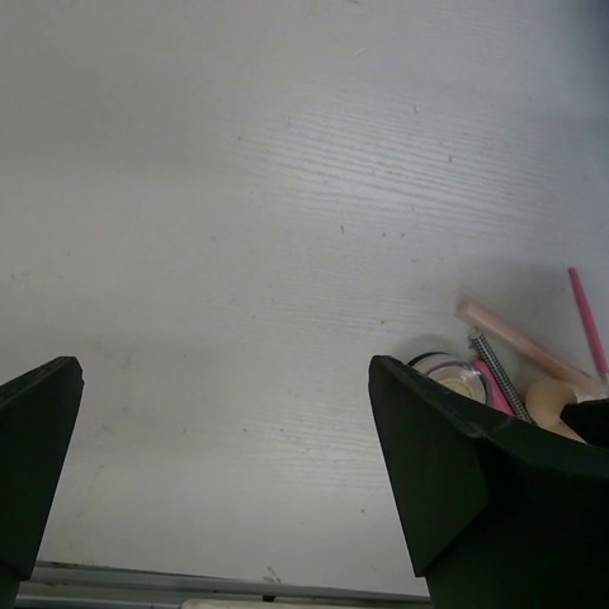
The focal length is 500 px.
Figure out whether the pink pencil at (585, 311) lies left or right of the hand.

Should be right.

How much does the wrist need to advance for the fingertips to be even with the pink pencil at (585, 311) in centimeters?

Still 14.7 cm.

